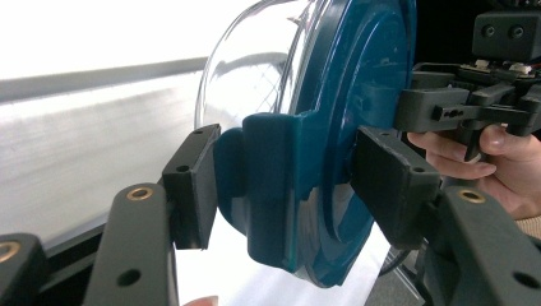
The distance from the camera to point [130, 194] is 73 mm.
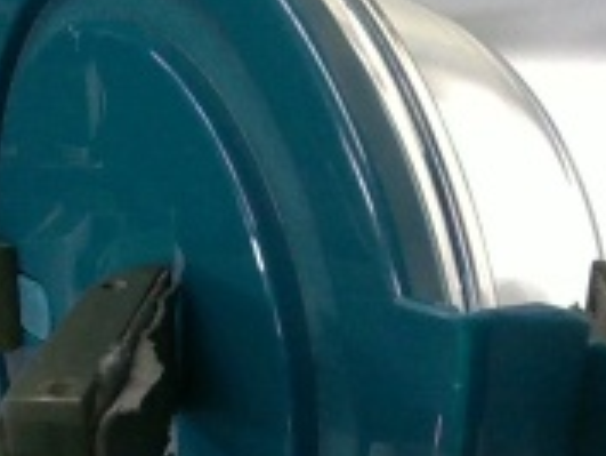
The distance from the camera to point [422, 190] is 72 mm.
